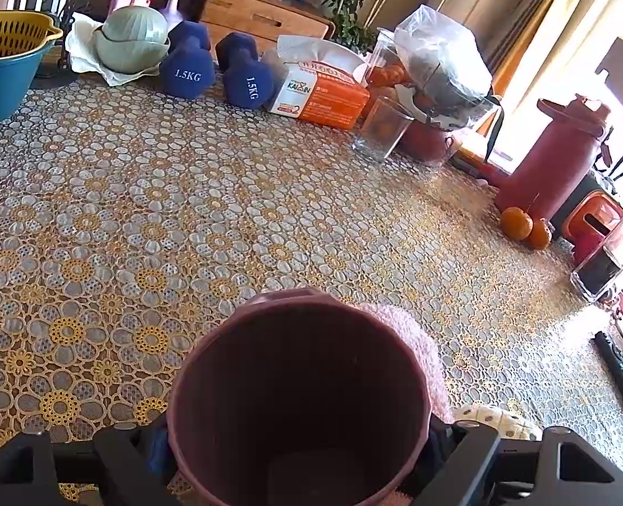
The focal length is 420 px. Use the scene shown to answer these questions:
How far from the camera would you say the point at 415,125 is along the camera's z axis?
0.605 meters

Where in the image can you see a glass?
(381, 128)

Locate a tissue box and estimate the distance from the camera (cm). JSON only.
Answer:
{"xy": [319, 90], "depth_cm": 51.3}

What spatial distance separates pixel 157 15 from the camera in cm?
42.7

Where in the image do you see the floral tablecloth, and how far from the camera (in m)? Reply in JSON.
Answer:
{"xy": [134, 222], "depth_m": 0.282}

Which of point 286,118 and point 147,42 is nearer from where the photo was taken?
point 147,42

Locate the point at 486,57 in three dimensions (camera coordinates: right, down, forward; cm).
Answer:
(73.6, -84.5, 153.4)

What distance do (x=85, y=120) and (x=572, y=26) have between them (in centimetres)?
185.9

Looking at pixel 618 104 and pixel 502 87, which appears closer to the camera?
pixel 502 87

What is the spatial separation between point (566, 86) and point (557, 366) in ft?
5.532

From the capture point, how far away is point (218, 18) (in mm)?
1419

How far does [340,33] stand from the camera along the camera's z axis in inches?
63.30

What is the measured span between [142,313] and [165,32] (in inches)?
14.85

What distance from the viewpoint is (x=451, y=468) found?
73 millimetres

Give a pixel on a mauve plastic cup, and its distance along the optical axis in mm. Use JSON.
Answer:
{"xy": [295, 407], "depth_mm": 154}

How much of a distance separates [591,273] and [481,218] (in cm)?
22.7

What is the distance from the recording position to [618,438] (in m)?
0.366

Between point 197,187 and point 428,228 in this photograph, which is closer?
point 197,187

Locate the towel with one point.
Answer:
(407, 340)

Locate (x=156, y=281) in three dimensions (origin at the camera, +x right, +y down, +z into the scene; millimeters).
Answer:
(-98, 16, 253)

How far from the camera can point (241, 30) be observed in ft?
4.845

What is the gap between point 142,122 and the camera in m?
0.385

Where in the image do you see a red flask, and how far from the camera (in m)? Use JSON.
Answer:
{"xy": [554, 159], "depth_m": 0.579}
